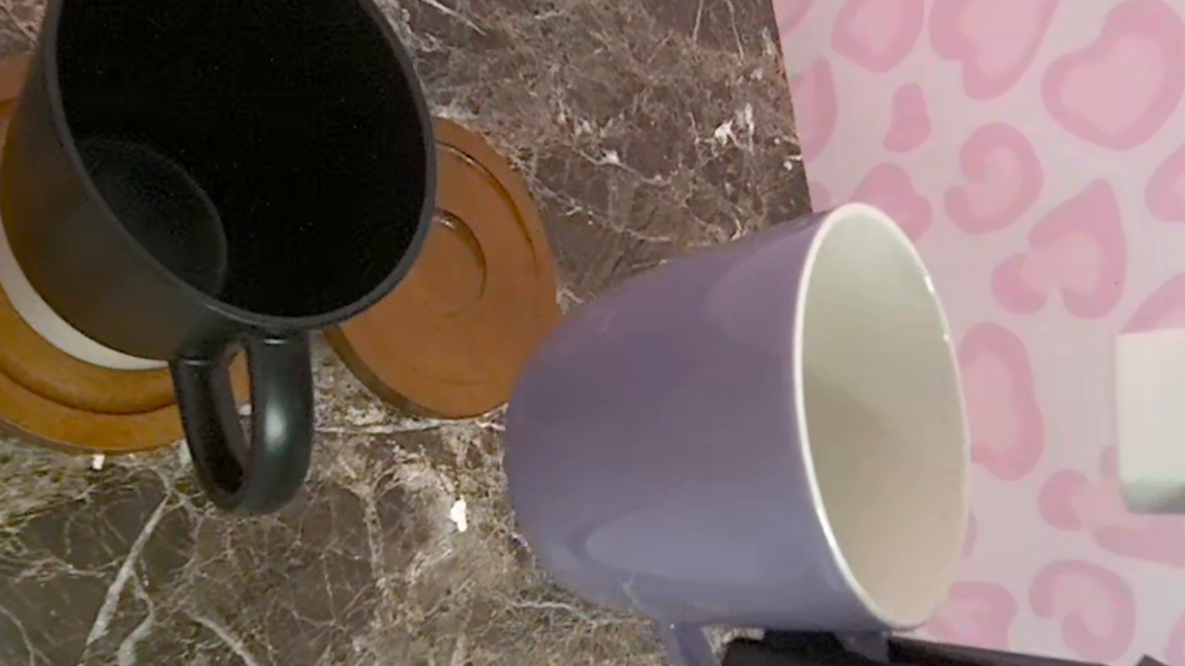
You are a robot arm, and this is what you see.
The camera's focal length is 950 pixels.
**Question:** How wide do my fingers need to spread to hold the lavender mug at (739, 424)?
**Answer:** 115 mm

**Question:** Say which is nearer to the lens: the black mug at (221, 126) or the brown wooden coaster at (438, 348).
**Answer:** The black mug

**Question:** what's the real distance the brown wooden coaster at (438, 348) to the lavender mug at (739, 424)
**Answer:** 190 mm

